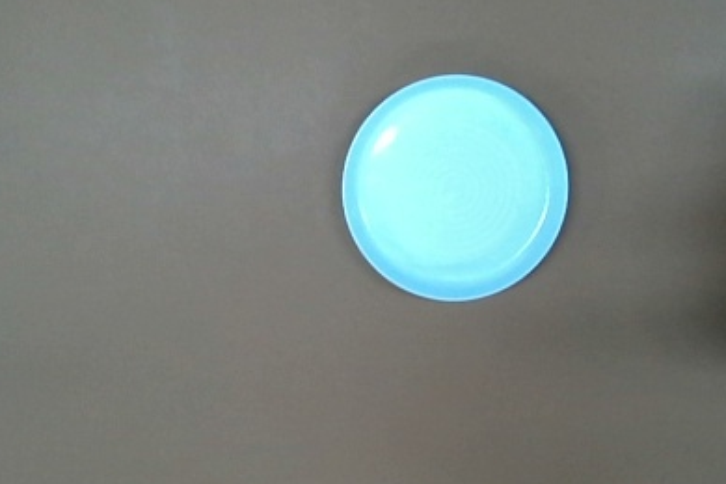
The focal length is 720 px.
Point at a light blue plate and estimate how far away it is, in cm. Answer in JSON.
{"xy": [455, 183], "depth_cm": 60.7}
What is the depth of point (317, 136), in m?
0.618
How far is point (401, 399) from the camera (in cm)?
64.9
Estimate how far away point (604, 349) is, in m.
0.623
